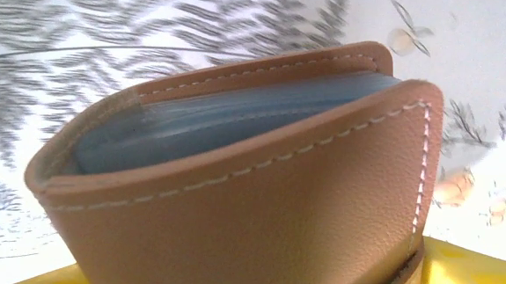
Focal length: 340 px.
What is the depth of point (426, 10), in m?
0.12
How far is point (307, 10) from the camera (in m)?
0.11
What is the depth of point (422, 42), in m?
0.12
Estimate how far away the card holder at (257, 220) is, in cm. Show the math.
True size ≈ 7.3 cm
Edges: (32, 192), (432, 192)
Size in the image = 432 - 32 = 400 px
Distance = focal length * true size / size in the image = 340 * 7.3 / 400 = 6.2 cm
